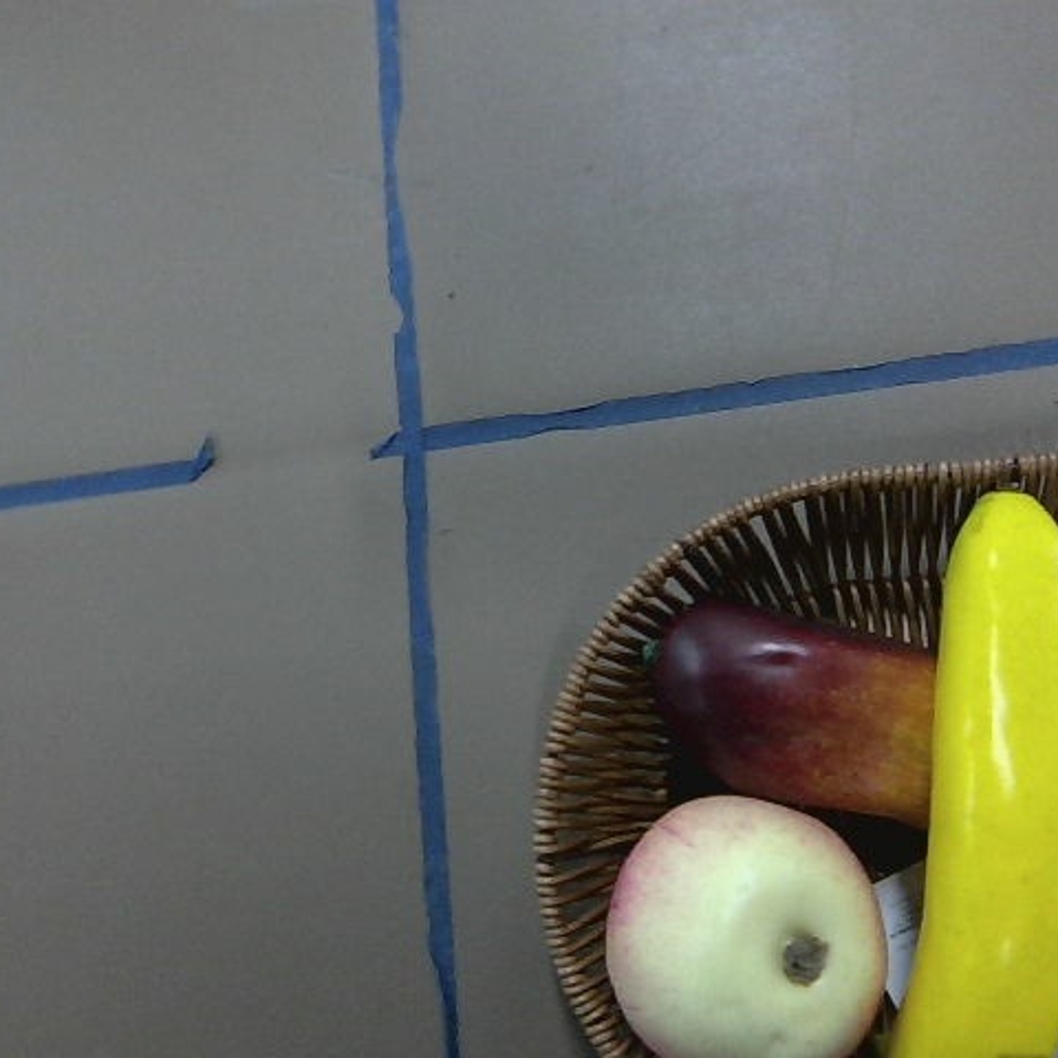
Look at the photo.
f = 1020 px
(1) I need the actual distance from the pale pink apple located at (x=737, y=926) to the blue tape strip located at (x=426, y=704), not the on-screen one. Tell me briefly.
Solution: 153 mm or so.
